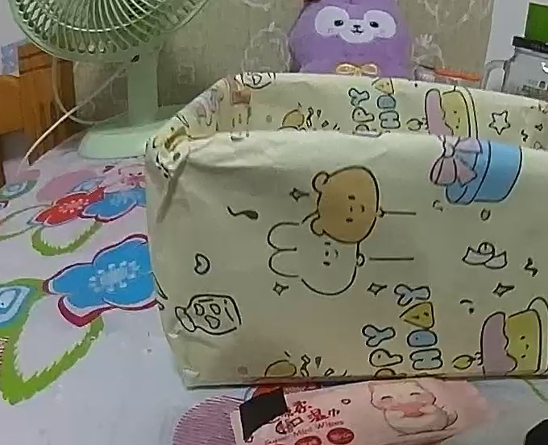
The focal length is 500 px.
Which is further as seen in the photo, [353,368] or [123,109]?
[123,109]

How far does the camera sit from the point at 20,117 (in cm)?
64.1

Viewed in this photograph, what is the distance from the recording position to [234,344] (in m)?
0.170

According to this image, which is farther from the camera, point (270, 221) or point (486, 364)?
point (486, 364)

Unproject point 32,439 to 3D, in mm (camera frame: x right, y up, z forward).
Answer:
(-101, -74, 168)

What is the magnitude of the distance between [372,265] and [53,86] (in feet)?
2.001

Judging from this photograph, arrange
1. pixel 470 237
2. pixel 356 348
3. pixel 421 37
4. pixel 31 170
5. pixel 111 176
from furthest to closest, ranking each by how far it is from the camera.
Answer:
1. pixel 421 37
2. pixel 31 170
3. pixel 111 176
4. pixel 356 348
5. pixel 470 237

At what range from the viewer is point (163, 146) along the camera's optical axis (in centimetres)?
14.3

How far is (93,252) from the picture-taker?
30.8 centimetres

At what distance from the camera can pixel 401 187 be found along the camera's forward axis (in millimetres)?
142

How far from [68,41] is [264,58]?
28.2 cm

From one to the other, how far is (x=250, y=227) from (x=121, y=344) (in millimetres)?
107

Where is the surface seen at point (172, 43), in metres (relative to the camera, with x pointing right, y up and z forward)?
(-0.146, 0.249, 0.641)

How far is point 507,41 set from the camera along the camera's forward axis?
0.609m

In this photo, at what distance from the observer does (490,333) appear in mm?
165

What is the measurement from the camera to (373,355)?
0.172 meters

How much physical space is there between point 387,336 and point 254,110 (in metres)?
0.166

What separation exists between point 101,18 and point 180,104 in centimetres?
22.6

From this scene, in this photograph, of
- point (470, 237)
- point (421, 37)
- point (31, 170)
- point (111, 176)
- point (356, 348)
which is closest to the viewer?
point (470, 237)

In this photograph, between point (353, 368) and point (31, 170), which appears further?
point (31, 170)

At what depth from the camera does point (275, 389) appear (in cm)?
18.4

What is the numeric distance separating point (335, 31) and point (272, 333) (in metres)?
0.453

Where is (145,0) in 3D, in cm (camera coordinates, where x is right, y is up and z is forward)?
(-12.8, 21.3, 42.3)
